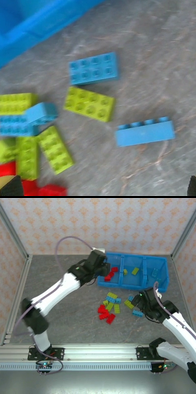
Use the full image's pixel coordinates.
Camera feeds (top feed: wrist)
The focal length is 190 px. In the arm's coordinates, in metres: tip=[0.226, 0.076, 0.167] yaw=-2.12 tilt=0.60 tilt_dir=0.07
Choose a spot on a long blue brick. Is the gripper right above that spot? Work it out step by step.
Long blue brick: pixel (145, 131)
Where the gripper would land: (151, 143)
Gap right in the picture ≈ -0.002 m
Gap up in the picture ≈ 0.017 m
Picture right, in the arm's axes = (cos(yaw), sin(yaw)) = (cos(-2.12), sin(-2.12)) = (-0.522, -0.853)
Picture up, in the arm's axes = (-sin(yaw), cos(yaw)) = (0.853, -0.522)
Move = gap right * picture right + gap up * picture up = -0.002 * (-0.522, -0.853) + 0.017 * (0.853, -0.522) = (0.016, -0.007) m
Goal = tip + move = (0.226, 0.076) + (0.016, -0.007) = (0.242, 0.069) m
Length of the move = sqrt(0.016^2 + (-0.007)^2) = 0.017 m
Lined up (within 0.02 m)? 0.017 < 0.02, so yes
